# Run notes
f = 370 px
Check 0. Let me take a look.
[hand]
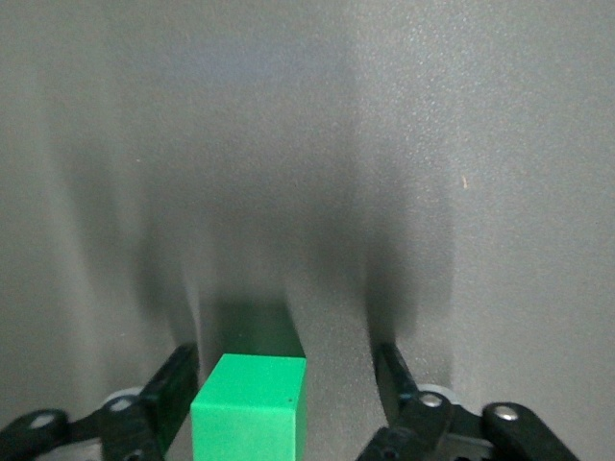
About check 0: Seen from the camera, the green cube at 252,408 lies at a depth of 4.7 inches.
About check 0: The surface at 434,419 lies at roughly 4.0 inches from the camera.
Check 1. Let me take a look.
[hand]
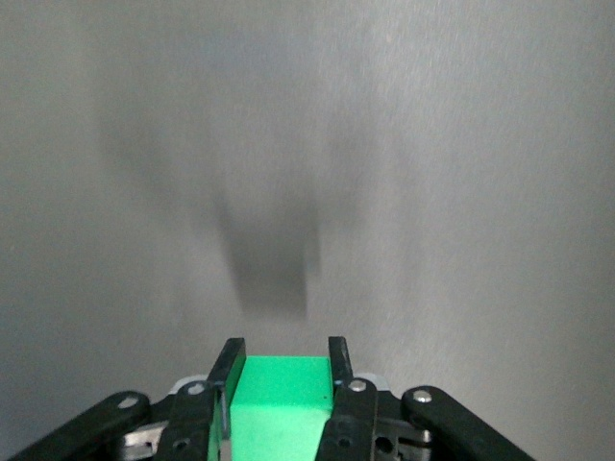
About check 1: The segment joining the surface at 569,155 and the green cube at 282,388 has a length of 6.8 inches.
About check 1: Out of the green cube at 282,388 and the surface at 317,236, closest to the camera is the green cube at 282,388.
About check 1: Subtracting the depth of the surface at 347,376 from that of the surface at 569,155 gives 2.2 inches.
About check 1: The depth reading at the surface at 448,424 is 3.8 inches.
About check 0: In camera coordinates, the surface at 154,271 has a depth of 5.8 inches.
